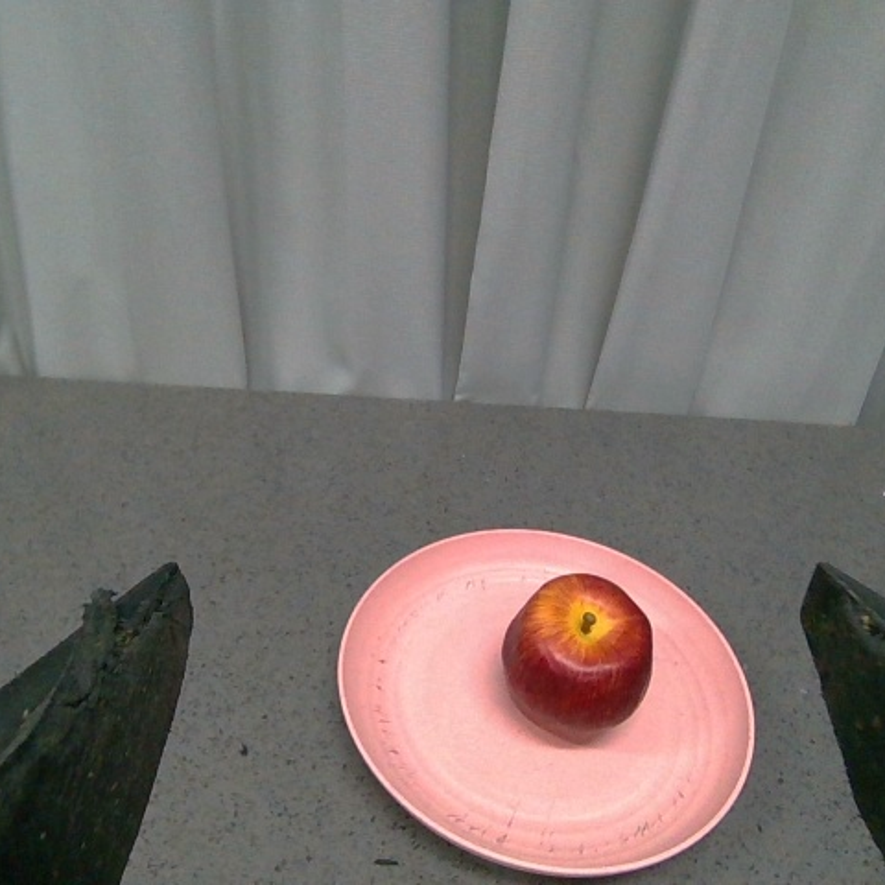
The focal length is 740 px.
[INFO] the apple from fingertips, gripper axes: Right: 2.6 inches, then down: 7.9 inches, then forward: 7.4 inches
[INFO] finger-to-plate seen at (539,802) gap: 12.3 inches
